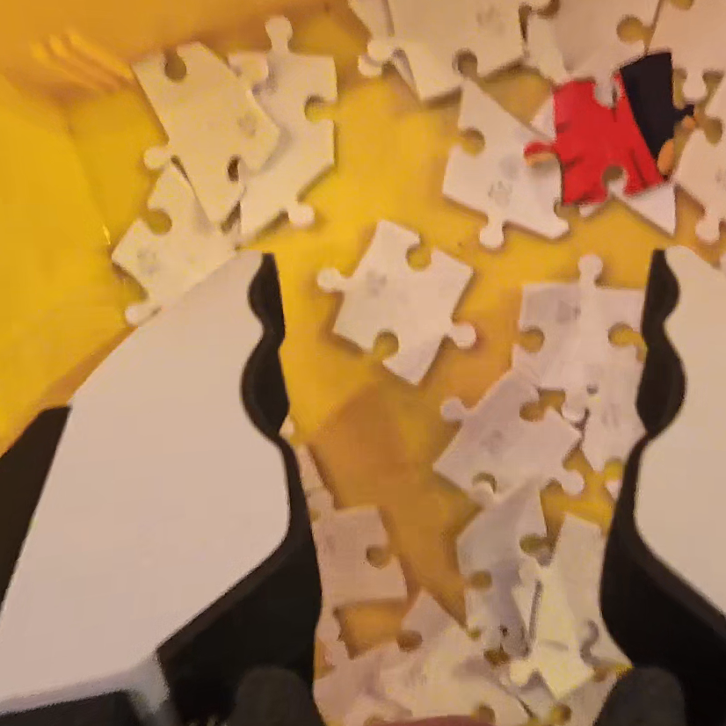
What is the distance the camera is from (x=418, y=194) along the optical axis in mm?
156

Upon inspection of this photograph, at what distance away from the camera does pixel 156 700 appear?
0.067 meters

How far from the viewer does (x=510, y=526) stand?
163mm

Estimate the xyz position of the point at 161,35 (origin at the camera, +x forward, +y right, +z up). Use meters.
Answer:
(0.150, -0.040, 0.068)

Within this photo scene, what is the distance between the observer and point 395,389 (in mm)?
165

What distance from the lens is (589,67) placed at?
0.458ft

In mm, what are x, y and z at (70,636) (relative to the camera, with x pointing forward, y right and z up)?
(70, -25, -24)

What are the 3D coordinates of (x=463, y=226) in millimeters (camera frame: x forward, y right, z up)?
(156, 24, 31)

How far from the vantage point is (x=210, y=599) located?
2.79 inches

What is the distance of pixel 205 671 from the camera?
0.070 meters

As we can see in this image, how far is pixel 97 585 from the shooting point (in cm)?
7.4

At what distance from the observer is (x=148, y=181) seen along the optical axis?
6.51 inches
